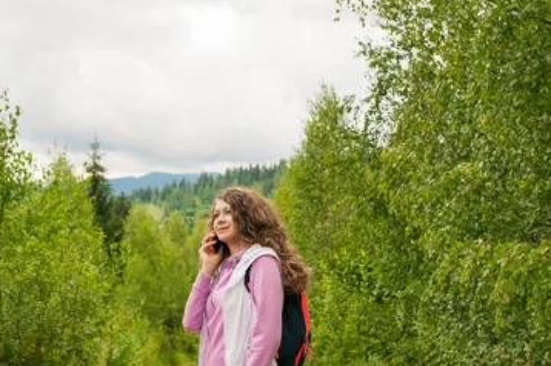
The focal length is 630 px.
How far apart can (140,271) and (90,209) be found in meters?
18.0

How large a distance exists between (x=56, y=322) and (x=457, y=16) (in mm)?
6567

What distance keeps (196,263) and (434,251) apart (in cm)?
5746

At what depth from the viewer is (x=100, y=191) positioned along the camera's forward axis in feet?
125

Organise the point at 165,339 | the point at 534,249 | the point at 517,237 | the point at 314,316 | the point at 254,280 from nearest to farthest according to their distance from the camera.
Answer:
the point at 254,280 → the point at 534,249 → the point at 517,237 → the point at 314,316 → the point at 165,339

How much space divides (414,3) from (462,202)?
160 inches

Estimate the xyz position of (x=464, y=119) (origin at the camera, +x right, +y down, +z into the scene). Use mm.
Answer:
(2180, -747, 7539)

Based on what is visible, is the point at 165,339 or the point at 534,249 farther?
the point at 165,339

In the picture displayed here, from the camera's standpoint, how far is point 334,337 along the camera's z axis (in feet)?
49.2

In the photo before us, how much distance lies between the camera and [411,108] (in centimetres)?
923

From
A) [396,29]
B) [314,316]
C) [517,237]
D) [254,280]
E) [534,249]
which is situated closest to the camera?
[254,280]

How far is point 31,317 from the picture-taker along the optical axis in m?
8.52

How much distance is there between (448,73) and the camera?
7709mm

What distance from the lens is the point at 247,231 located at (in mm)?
3616

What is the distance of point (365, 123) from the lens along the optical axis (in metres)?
13.1

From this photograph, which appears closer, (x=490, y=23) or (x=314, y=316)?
(x=490, y=23)

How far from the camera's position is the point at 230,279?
3477 mm

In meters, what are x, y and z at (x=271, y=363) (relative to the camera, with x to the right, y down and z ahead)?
(-0.02, 0.93, 3.31)

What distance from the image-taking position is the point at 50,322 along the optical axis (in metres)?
8.72

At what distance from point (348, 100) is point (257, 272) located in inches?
431

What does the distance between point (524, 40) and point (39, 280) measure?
685 cm

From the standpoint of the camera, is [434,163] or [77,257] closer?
[434,163]

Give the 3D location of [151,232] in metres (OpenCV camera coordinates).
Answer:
(-10.54, 4.24, 53.33)
